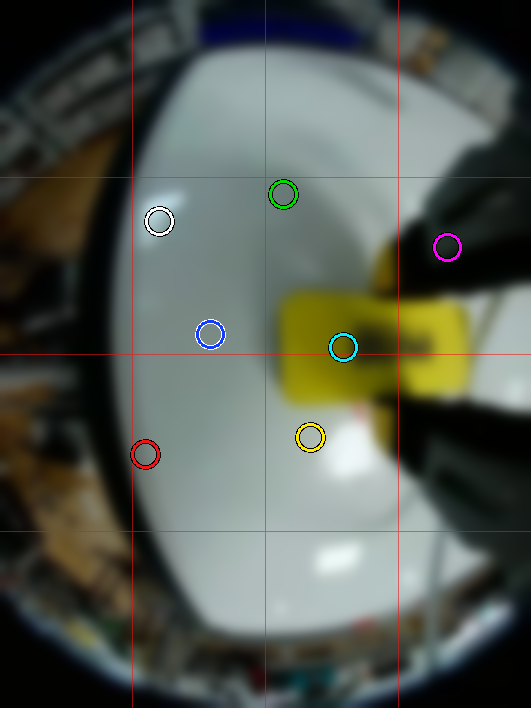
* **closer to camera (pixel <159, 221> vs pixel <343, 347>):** pixel <343, 347>
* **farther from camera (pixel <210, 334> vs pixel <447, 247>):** pixel <210, 334>
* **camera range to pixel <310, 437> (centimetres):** 13
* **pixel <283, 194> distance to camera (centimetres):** 12
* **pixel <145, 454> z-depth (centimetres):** 13
